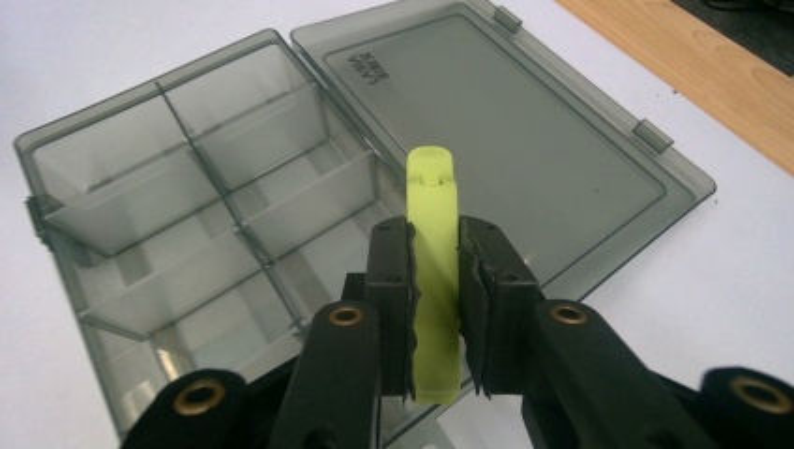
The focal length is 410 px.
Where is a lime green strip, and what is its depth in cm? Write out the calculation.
Position in the image: (431, 214)
Opposite edges: (431, 146), (435, 403)
Size in the image = √((435 - 431)² + (403 - 146)²) = 257 px
True size ≈ 5.7 cm
Depth = focal length · true size / size in the image = 410 · 5.7 / 257 = 9.1 cm
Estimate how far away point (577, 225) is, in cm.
20.2
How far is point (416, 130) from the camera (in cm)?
22.5
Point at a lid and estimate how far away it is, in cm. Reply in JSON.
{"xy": [442, 77], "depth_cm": 24.2}
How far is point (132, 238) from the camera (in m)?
0.195
